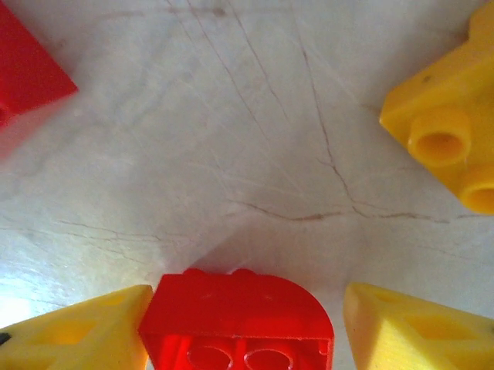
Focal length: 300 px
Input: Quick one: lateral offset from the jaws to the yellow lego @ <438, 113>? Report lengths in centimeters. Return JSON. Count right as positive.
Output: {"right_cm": 3.3}
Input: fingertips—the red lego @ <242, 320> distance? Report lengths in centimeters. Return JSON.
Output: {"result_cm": 1.8}
